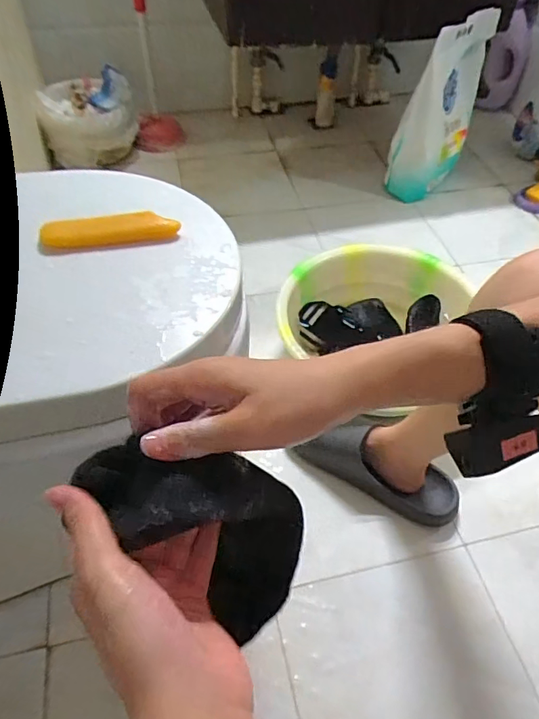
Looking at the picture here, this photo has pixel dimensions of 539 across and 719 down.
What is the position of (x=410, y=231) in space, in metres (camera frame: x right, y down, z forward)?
(0.341, -0.308, 1.160)

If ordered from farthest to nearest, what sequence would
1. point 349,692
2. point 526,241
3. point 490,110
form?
point 490,110
point 526,241
point 349,692

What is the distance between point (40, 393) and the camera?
354mm

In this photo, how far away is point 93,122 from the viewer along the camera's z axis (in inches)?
40.72

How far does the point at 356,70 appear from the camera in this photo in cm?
129.0

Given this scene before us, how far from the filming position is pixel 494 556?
709 millimetres

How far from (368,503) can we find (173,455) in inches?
22.34

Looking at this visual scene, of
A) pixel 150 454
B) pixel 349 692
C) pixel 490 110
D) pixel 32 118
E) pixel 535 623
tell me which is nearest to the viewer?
pixel 150 454

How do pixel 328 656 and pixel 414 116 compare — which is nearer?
pixel 328 656

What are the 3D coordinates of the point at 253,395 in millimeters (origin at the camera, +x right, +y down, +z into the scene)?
(-8, 18, 248)

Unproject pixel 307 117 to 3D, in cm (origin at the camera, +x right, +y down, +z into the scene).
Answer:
(10.9, -68.8, 136.6)

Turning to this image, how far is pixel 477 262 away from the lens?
111.2cm

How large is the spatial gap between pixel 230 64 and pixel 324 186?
1.246 feet

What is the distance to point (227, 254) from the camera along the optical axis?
18.50 inches

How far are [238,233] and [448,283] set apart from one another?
0.513m

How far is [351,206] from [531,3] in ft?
2.326

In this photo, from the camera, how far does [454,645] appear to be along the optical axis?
2.111 ft

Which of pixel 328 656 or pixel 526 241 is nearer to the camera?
pixel 328 656

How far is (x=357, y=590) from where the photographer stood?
0.675 metres

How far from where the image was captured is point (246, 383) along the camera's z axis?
0.825ft

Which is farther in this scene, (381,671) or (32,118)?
(32,118)

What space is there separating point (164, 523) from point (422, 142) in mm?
1151

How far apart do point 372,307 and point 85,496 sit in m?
0.784
